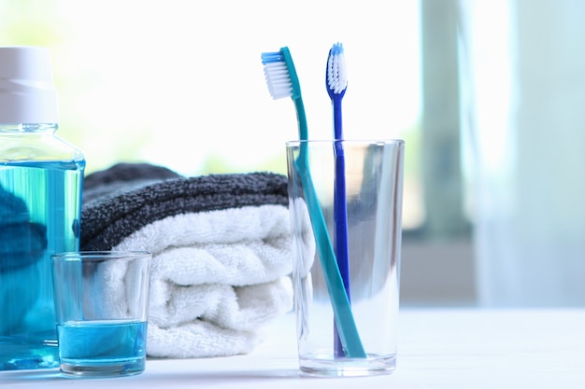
Operator: What's the minimum gripper opening that fits around the small shot glass located at (101, 312)? Tell me briefly.
Robot: Edge to edge, the small shot glass located at (101, 312) spans 5.3 cm.
Operator: Edge to edge, how wide is the white folded towel located at (197, 252)? Tell me briefly.
Robot: The white folded towel located at (197, 252) is approximately 16.8 cm in width.
Operator: real length of the glass rim located at (347, 141)? Tell me briefly.
Robot: The longest measurement of the glass rim located at (347, 141) is around 6.9 cm.
Operator: What length does the clear glass base located at (347, 366) have? Tell me briefly.
Robot: The estimate for the length of the clear glass base located at (347, 366) is 5.5 cm.
